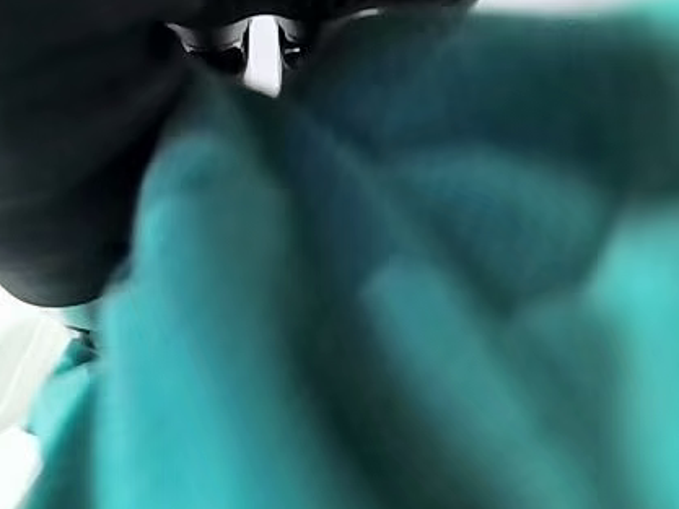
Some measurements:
I need to know which of the surface at (70, 296) and the surface at (292, 46) is farther from the camera. The surface at (292, 46).
Now find how far the surface at (339, 407) is from the surface at (292, 46). About 2.9 inches.
Find how much deeper the surface at (440, 8) is than the surface at (188, 13) in this image. About 1.2 inches.
what depth is the surface at (551, 421) at About 3.1 inches.
how far away is the surface at (82, 350) from the camera in this shot About 3.9 inches.
Is it more than 2 inches from the camera to the surface at (339, 407)? Return a boolean. True
